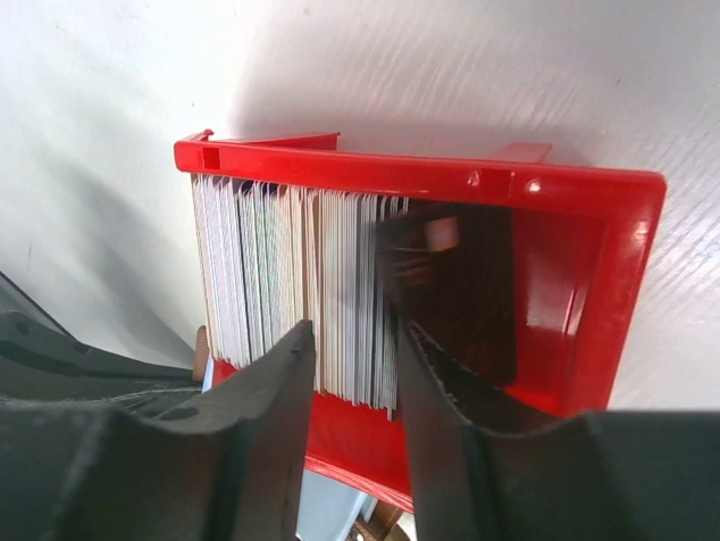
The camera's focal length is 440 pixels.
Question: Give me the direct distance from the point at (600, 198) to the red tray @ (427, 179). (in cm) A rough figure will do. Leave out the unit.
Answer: 4

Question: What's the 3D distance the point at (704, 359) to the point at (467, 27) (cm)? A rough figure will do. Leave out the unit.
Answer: 15

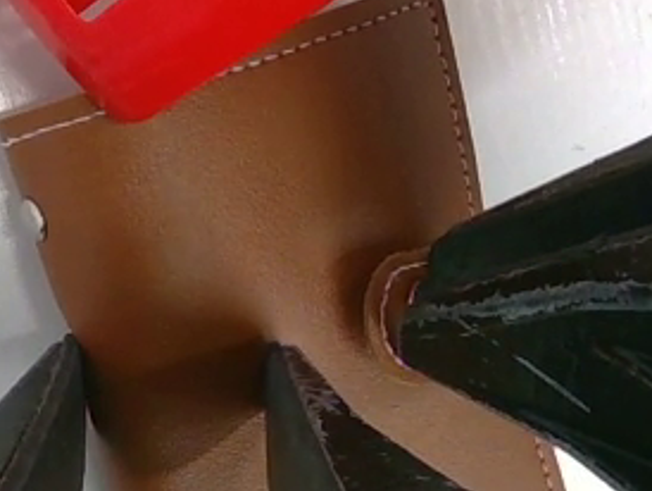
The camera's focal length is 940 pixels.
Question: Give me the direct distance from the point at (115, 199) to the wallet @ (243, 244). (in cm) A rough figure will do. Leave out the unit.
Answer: 2

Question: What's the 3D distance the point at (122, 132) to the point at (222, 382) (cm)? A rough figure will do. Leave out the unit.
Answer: 4

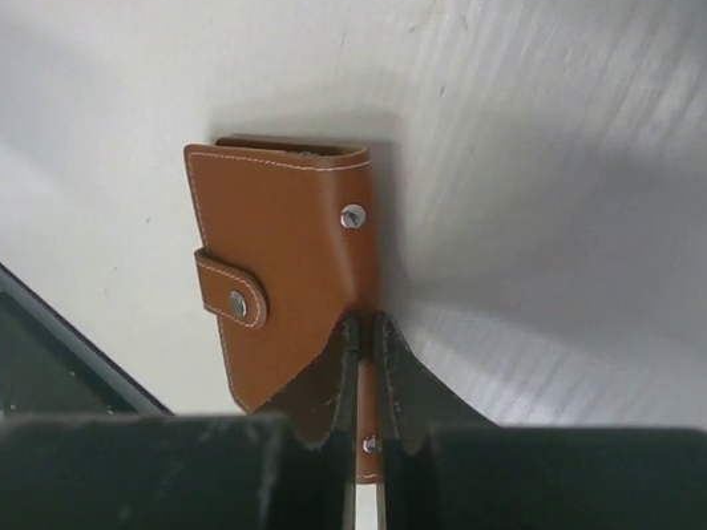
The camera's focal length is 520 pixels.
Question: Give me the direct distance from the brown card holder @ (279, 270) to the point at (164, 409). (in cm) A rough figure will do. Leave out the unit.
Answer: 16

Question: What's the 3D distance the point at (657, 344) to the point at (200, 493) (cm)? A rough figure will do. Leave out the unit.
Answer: 12

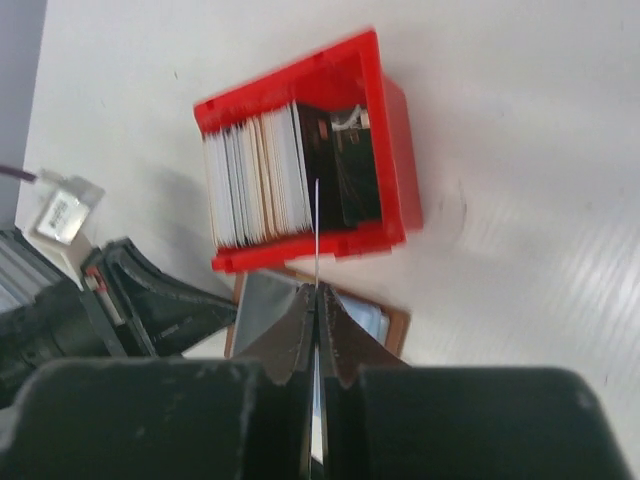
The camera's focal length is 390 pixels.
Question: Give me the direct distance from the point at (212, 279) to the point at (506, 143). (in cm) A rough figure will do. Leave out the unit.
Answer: 28

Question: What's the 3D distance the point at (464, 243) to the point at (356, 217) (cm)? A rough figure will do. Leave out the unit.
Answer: 7

